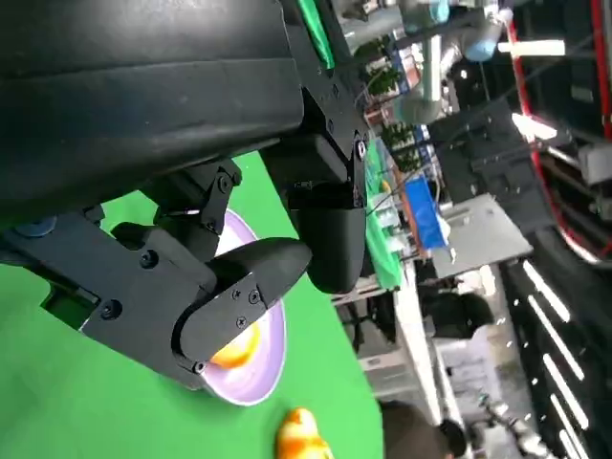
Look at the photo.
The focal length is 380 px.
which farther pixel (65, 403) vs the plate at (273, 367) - The plate at (273, 367)
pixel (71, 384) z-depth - 212 mm
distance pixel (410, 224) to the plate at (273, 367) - 888 mm
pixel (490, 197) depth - 1813 mm
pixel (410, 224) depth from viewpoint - 1193 mm
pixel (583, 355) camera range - 3844 mm
